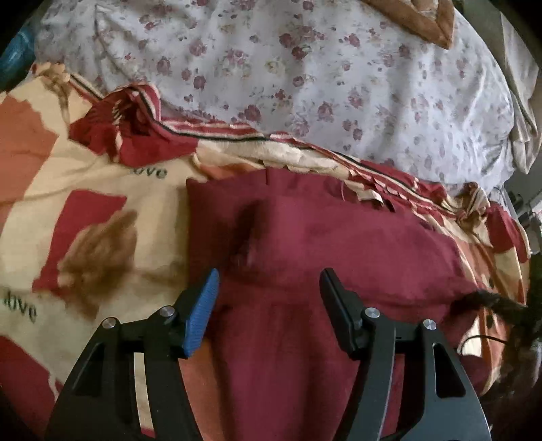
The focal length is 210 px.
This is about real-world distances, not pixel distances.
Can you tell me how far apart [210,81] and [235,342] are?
1.035ft

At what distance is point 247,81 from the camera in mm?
250

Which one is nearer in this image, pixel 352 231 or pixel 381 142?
pixel 352 231

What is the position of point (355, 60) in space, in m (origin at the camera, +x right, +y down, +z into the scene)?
(0.140, -0.259, 0.237)

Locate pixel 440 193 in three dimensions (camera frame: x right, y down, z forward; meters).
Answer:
(0.396, -0.066, 0.357)

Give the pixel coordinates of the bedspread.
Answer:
(84, 189)

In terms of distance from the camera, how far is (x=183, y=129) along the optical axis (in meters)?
0.261

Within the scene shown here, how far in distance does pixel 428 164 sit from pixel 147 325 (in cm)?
49.9

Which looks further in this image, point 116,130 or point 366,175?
point 366,175

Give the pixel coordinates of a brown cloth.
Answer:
(426, 20)

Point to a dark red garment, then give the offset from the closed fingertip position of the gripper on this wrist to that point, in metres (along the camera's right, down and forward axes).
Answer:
(322, 244), offset (0.045, -0.016, 0.039)

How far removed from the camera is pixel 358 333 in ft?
0.220

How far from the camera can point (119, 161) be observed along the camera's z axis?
212 millimetres

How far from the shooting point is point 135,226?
0.166 meters

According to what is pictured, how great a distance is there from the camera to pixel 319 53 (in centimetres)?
23.1

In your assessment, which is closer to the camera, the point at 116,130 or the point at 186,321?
the point at 186,321

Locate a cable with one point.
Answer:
[484,337]

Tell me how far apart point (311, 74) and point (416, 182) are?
28.8 cm

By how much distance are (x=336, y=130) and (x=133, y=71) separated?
341 millimetres

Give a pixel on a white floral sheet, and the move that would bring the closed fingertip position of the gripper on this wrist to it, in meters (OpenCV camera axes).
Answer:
(305,74), offset (0.054, -0.251, 0.118)

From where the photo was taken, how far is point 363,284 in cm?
17.4

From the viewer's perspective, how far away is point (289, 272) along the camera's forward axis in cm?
14.7
